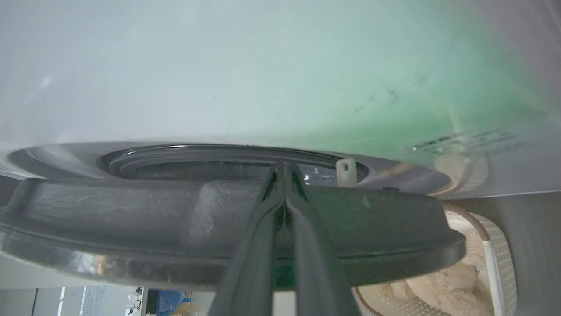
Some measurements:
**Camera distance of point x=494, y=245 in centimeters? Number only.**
30

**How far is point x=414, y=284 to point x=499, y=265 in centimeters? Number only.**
17

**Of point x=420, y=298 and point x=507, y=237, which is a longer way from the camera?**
point x=420, y=298

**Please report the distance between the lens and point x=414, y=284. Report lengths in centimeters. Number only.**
43

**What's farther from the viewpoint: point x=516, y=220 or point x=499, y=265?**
point x=516, y=220

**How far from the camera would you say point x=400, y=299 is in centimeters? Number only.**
46

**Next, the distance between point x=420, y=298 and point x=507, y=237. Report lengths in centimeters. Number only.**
20

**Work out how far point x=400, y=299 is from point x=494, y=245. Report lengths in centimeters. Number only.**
25

